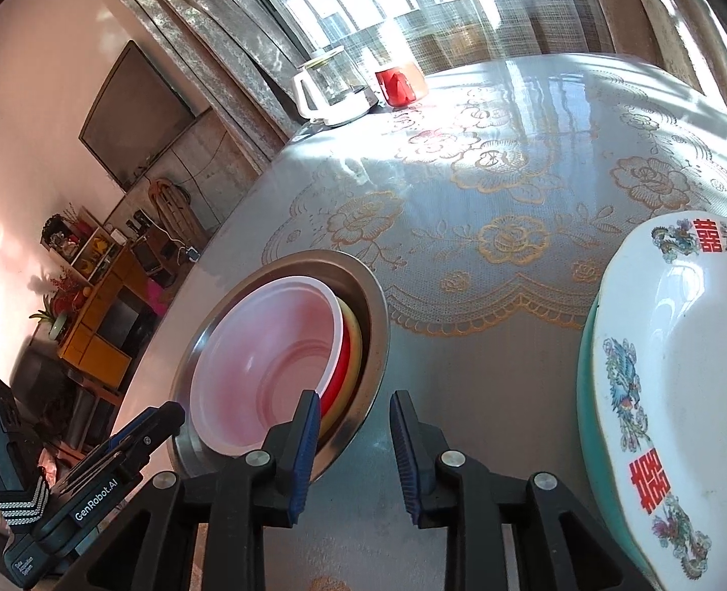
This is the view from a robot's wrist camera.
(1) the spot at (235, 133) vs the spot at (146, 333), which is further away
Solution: the spot at (146, 333)
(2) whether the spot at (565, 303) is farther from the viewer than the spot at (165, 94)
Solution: no
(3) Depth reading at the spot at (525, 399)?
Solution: 14 cm
